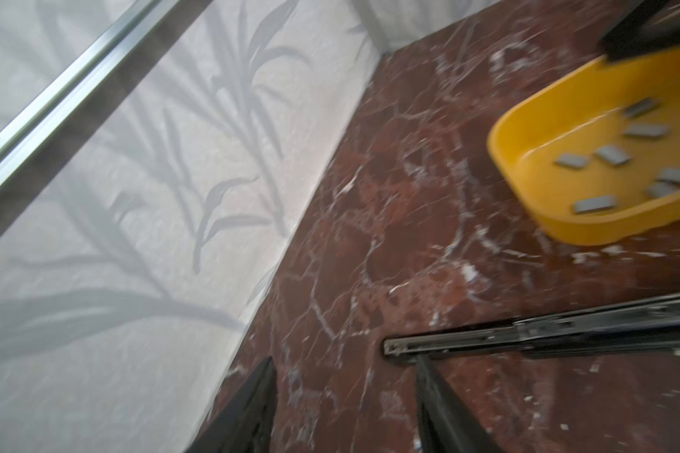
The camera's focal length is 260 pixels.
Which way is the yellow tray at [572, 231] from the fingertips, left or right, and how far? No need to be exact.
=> The left/right displacement of the yellow tray relative to the tool tip is 201 mm right.
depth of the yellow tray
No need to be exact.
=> The picture puts the yellow tray at a depth of 222 mm.
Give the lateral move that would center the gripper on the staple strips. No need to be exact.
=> In the left-right direction, the staple strips are displaced from the claw by 250 mm right.
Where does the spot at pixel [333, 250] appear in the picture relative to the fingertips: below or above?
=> In the picture, the spot at pixel [333, 250] is above the fingertips.
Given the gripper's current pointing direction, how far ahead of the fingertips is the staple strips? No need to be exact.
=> Along the gripper's pointing direction, the staple strips lie ahead of the fingertips by 170 mm.
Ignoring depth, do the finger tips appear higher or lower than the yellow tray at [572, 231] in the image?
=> In the image, the finger tips appear lower than the yellow tray at [572, 231].
